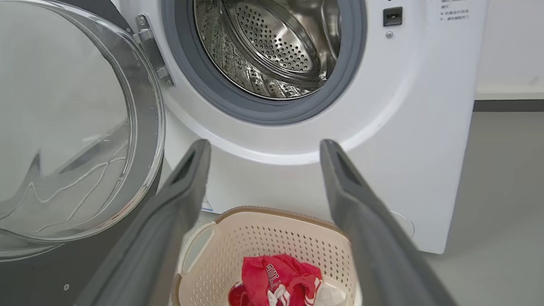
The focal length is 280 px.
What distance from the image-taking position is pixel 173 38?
1.590 feet

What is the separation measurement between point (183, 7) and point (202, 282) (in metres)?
0.510

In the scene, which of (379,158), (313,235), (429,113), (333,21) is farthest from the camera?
(333,21)

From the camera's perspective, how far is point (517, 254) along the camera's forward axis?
565 mm

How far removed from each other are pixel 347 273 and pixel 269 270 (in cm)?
15.3

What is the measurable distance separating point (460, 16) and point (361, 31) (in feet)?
0.367

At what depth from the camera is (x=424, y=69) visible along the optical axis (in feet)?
1.171

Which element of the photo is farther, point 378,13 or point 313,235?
point 313,235

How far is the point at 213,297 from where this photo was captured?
56.5 cm

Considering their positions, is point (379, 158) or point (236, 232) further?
point (236, 232)

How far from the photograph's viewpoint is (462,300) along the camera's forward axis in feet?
1.714

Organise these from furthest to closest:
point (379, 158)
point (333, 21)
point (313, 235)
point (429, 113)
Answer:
point (333, 21)
point (313, 235)
point (379, 158)
point (429, 113)

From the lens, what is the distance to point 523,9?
0.724m

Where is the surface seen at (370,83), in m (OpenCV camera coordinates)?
(0.144, -0.103, 0.414)

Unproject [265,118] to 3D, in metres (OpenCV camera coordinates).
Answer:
(-0.014, -0.066, 0.523)

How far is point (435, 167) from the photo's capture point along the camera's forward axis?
0.445 m

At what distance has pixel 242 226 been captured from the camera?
61.8 centimetres

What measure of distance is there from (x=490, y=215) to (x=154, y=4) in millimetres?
818

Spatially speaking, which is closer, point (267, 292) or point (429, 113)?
point (429, 113)

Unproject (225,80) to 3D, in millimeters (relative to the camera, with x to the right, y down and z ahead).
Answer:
(-101, -157, 587)

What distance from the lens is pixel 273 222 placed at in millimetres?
594

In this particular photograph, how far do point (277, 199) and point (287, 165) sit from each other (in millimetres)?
113

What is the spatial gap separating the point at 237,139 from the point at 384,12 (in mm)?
351
